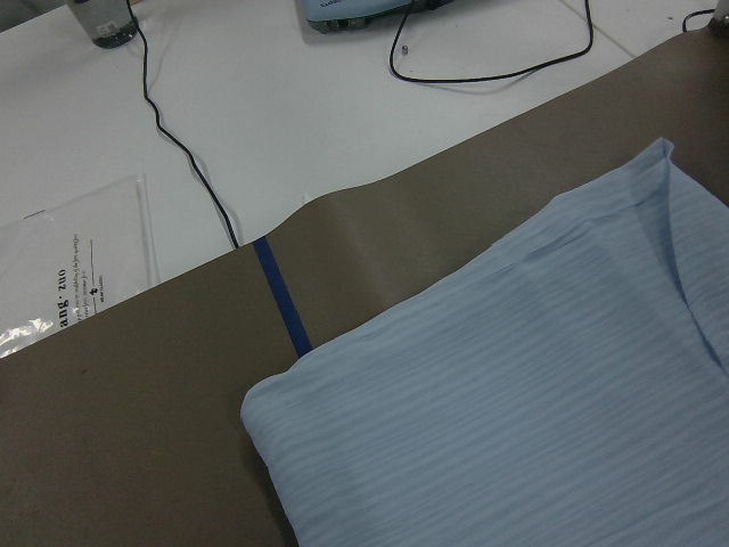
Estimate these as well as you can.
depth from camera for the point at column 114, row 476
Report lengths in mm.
Close to 297 mm.
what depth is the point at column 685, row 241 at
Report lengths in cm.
About 30.0 cm from the camera.
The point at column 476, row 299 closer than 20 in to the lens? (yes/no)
yes
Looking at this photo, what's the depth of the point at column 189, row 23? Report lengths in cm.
Depth: 71.5 cm.
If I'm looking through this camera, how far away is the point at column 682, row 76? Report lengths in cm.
It's about 36.9 cm away.
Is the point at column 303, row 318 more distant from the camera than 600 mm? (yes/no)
no
